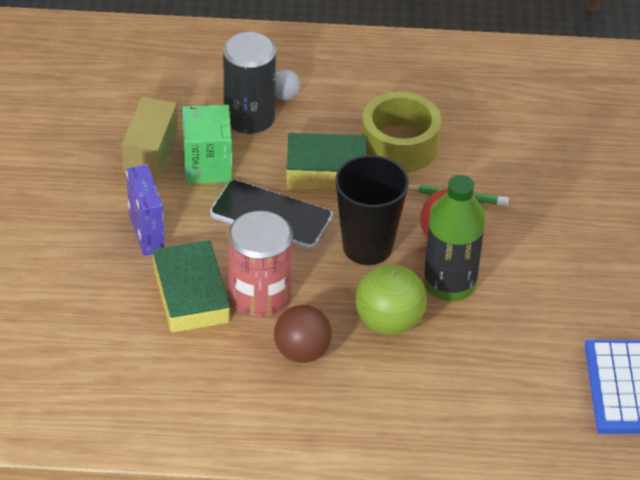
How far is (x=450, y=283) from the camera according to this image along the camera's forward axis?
89.41 inches

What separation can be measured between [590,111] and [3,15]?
2.632 ft

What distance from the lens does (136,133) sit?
2.41 m

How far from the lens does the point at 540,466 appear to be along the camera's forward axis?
212.9 cm

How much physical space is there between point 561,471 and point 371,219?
370 millimetres

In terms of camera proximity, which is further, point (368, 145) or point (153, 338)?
point (368, 145)

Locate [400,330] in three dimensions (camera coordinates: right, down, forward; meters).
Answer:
(0.093, 0.104, 2.223)

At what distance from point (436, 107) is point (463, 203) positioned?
0.28m

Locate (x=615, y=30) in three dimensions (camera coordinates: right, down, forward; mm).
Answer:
(607, -430, 3971)

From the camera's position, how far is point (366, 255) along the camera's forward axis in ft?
7.59

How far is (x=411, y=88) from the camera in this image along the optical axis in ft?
8.37

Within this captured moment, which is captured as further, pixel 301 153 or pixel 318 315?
pixel 301 153

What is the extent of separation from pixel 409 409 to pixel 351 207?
24.8cm

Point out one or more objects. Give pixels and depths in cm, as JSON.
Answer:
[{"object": "sponge", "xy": [191, 286], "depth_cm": 225.5}]

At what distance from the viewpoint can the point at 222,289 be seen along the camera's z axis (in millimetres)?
2253

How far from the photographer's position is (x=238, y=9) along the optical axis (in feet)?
13.07

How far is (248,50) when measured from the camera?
7.904ft
